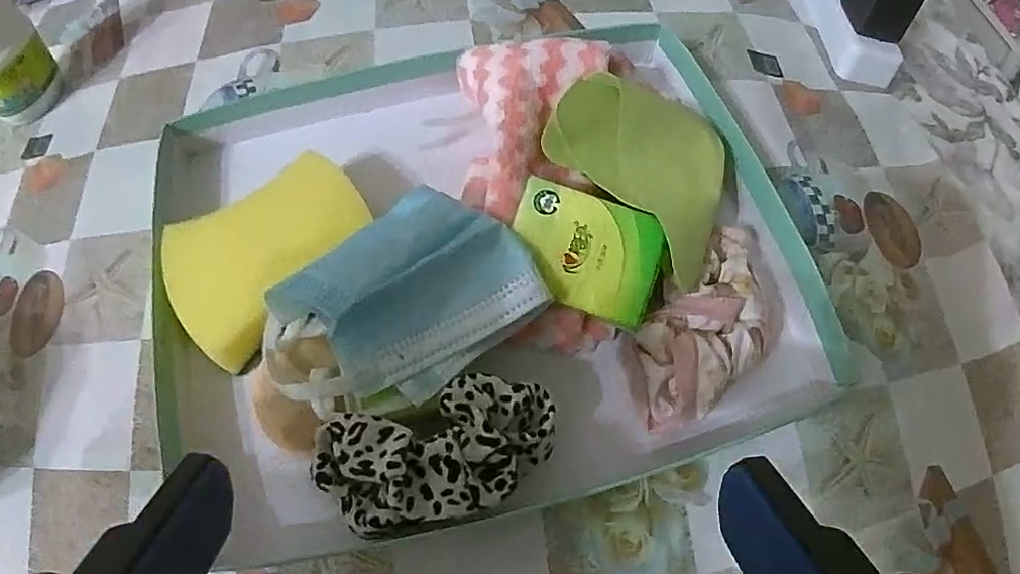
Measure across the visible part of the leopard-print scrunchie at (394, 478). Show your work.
True span ≈ 9.1 cm
Edge pixels: (325, 492), (554, 415)
Apparent span = √((554 − 325)² + (492 − 415)²) = 242 px
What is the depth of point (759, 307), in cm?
25.9
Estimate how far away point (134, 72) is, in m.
0.378
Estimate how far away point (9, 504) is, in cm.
24.0
